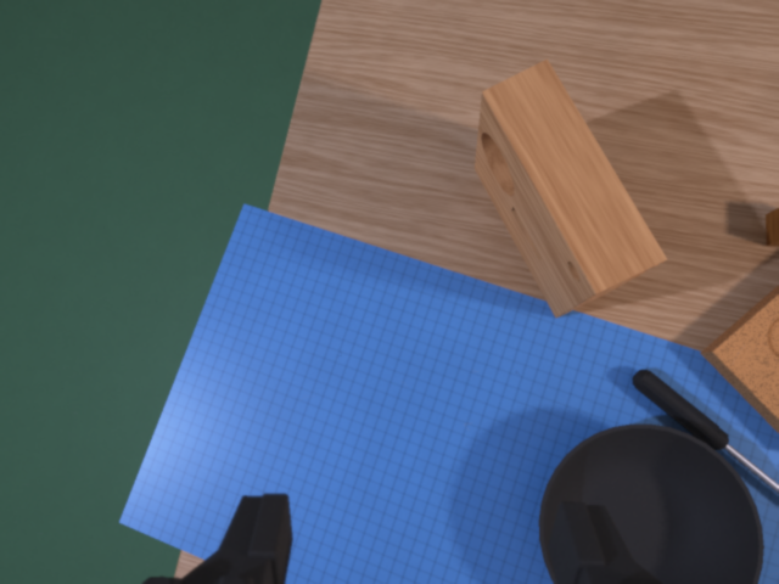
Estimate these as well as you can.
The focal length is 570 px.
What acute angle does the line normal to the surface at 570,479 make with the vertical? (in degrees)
46

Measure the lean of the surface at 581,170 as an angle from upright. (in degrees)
90

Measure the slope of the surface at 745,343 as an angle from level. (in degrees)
0

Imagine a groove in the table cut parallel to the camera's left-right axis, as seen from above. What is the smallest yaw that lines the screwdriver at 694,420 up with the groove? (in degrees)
41

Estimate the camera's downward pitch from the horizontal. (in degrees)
79

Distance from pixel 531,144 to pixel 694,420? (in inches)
9

